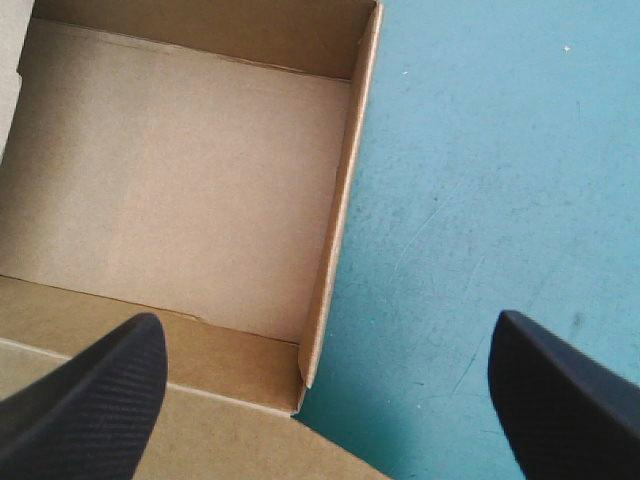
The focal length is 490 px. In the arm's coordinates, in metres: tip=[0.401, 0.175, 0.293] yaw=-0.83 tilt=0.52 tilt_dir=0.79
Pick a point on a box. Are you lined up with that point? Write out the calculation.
Box: pixel (178, 160)
Spot straight below the gripper: (327, 313)
Offset right in the picture ≈ -0.104 m
Offset up in the picture ≈ 0.101 m
Picture right, in the arm's axes = (cos(yaw), sin(yaw)) = (cos(-0.83), sin(-0.83)) = (0.675, -0.738)
Picture up, in the arm's axes = (-sin(yaw), cos(yaw)) = (0.738, 0.675)
Move = offset right × picture right + offset up × picture up = -0.104 × (0.675, -0.738) + 0.101 × (0.738, 0.675) = (0.004, 0.145) m
Target = tip + move = (0.401, 0.175) + (0.004, 0.145) = (0.405, 0.320) m
Length of the move = √(0.004² + 0.145²) = 0.145 m
Lined up (within 0.02 m)? 0.145 ≥ 0.02, so no
